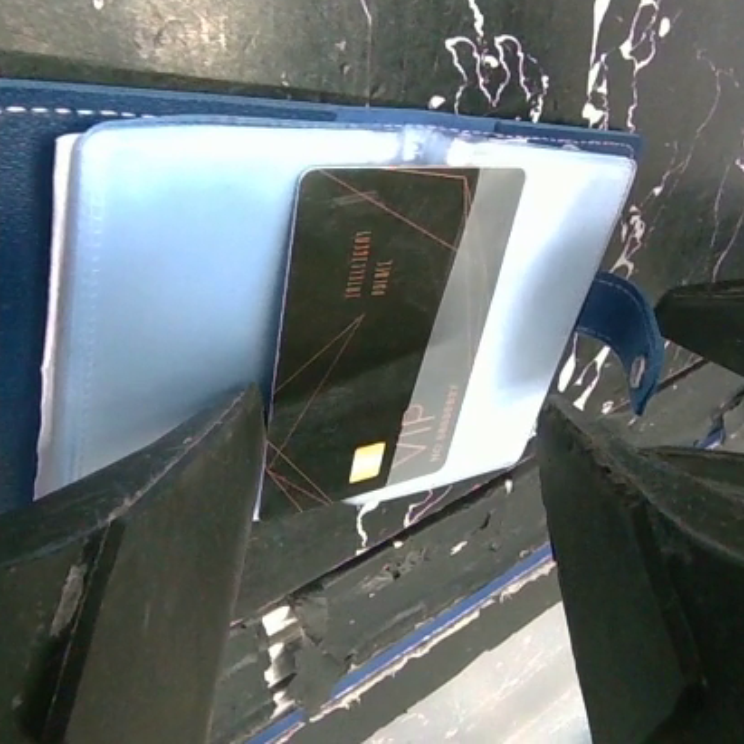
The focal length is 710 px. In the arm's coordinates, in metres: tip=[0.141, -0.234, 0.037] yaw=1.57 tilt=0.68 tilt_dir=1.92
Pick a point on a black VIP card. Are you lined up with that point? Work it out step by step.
Black VIP card: pixel (375, 245)
Spot straight below the gripper: (365, 374)
Error right in the image ≈ 0.004 m
Error up in the image ≈ 0.032 m
Image right, in the arm's axes = (cos(yaw), sin(yaw)) = (cos(1.57), sin(1.57)) = (0.001, 1.000)
Image up, in the arm's axes = (-sin(yaw), cos(yaw)) = (-1.000, 0.001)
Move = error right × image right + error up × image up = 0.004 × (0.001, 1.000) + 0.032 × (-1.000, 0.001) = (-0.032, 0.004) m
Target = tip + move = (0.141, -0.234) + (-0.032, 0.004) = (0.109, -0.230) m
Length of the move = √((-0.032)² + 0.004²) = 0.032 m
Lined up (within 0.02 m)? 0.032 ≥ 0.02, so no
